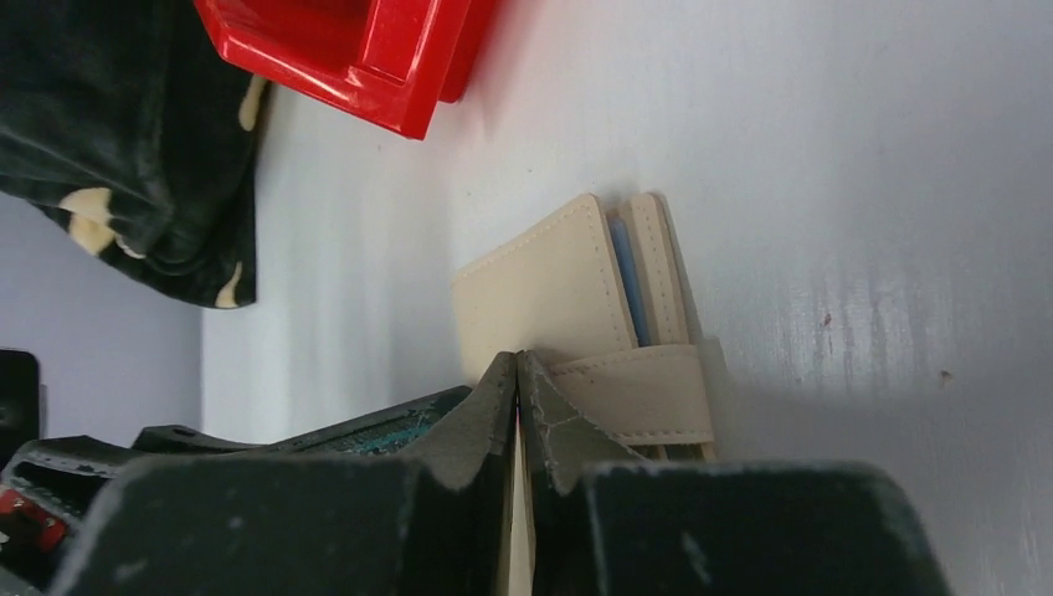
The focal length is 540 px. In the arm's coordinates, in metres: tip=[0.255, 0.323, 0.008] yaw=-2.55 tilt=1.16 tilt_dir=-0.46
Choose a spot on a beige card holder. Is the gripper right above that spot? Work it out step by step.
Beige card holder: at (539, 294)
Going straight down, the gripper lands at: (545, 358)
Offset right in the image ≈ 0.009 m
Offset up in the image ≈ 0.018 m
Image right, in the arm's axes = (cos(yaw), sin(yaw)) = (cos(-2.55), sin(-2.55)) = (-0.830, -0.558)
Image up, in the arm's axes = (-sin(yaw), cos(yaw)) = (0.558, -0.830)
Move = offset right · image right + offset up · image up = 0.009 · (-0.830, -0.558) + 0.018 · (0.558, -0.830) = (0.003, -0.020) m
Goal = tip + move = (0.255, 0.323) + (0.003, -0.020) = (0.258, 0.303) m
Length of the move = √(0.003² + (-0.020)²) = 0.02022 m
Lined up (within 0.02 m)? 0.02022 ≥ 0.02, so no
